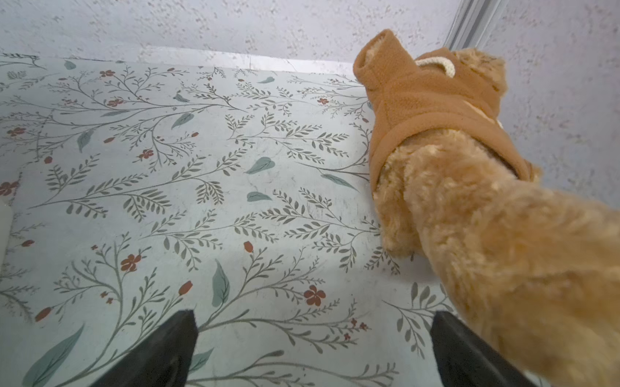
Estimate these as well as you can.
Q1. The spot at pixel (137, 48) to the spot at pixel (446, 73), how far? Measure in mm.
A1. 447mm

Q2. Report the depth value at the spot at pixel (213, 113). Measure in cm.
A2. 30.5cm

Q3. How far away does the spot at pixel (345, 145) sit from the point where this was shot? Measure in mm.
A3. 289mm

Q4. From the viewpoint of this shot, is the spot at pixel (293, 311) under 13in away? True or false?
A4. True

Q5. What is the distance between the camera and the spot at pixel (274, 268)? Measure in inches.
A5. 7.6in

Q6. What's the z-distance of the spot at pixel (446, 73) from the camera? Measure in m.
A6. 0.217m

